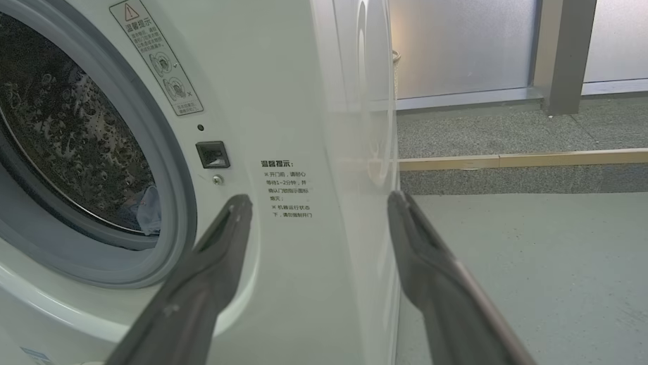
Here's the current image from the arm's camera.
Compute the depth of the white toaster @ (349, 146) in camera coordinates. not in view
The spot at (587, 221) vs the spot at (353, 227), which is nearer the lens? the spot at (353, 227)
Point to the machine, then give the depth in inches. (306, 42), 7.5 inches
